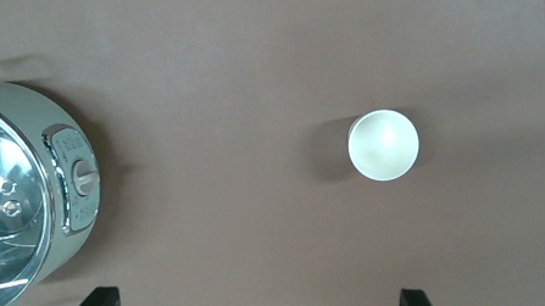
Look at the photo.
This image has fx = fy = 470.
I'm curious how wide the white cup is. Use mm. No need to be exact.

77

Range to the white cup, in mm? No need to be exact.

524

